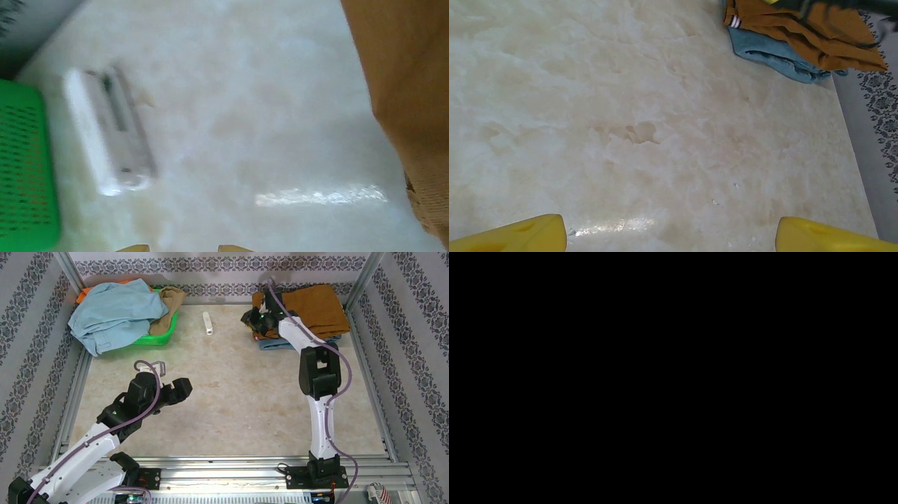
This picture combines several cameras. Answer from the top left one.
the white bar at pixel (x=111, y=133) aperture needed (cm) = 5
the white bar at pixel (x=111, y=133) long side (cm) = 10
